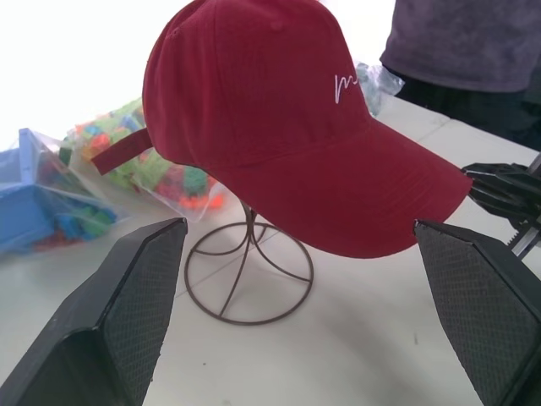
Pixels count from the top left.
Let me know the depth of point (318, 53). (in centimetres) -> 18.3 cm.
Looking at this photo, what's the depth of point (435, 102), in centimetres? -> 87.2 cm.
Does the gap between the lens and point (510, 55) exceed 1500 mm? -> No.
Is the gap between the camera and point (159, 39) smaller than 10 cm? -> No.
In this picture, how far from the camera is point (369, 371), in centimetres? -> 30.6 cm.
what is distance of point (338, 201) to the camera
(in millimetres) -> 185 mm.
